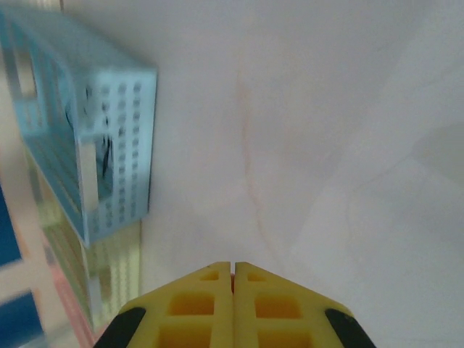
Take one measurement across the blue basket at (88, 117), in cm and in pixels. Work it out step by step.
True span ≈ 27.6 cm
Edges: (69, 17), (116, 229)
Span in pixels = √((116 − 69)² + (229 − 17)²) = 217 px
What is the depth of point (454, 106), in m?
0.12
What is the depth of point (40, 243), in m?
0.68
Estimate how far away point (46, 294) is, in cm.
79.2
